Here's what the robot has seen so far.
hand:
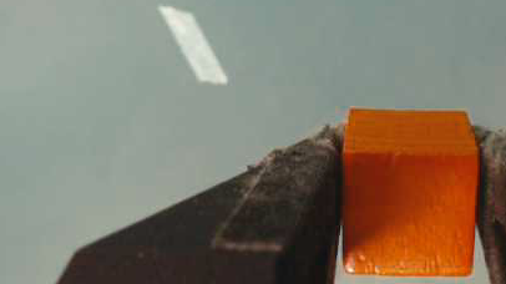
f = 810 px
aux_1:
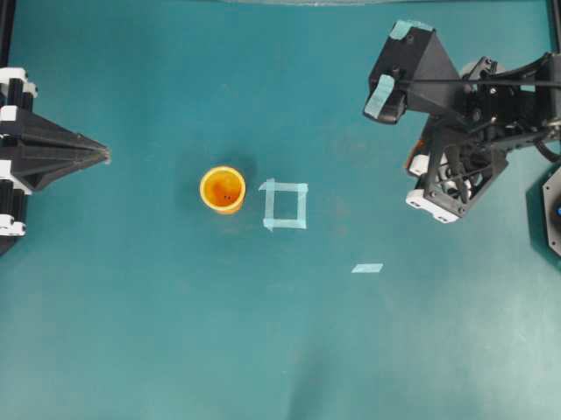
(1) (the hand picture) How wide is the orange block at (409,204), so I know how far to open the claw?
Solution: 2.1 cm.
